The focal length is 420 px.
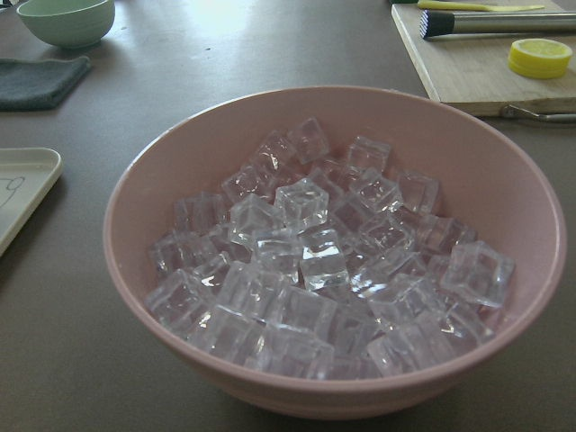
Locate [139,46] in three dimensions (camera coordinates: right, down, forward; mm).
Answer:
(-218, -251, 610)

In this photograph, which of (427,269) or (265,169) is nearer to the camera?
(427,269)

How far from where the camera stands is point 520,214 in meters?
0.200

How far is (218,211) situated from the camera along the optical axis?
0.793 feet

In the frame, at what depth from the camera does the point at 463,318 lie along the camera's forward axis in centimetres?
17.9

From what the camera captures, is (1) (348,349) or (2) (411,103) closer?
(1) (348,349)

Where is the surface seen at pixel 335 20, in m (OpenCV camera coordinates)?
(0.073, -0.310, 0.655)

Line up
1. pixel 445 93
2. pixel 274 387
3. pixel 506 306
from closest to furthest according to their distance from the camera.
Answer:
pixel 274 387
pixel 506 306
pixel 445 93

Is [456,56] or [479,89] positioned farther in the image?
[456,56]

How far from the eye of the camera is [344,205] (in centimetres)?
25.1

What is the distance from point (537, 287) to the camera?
0.531 feet

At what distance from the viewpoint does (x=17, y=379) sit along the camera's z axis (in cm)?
23.2

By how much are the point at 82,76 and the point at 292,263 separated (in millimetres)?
466

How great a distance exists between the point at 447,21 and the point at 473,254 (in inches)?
16.81

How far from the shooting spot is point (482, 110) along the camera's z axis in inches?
16.18

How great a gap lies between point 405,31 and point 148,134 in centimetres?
36.8

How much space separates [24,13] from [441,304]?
2.231ft

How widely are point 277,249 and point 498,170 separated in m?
0.122

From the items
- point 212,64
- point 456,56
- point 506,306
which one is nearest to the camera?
point 506,306

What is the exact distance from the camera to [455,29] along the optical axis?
524 mm

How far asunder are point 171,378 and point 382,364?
12.3 cm

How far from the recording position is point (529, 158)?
0.200m

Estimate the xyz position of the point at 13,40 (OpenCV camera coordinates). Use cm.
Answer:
(-43.2, -27.9, 65.1)
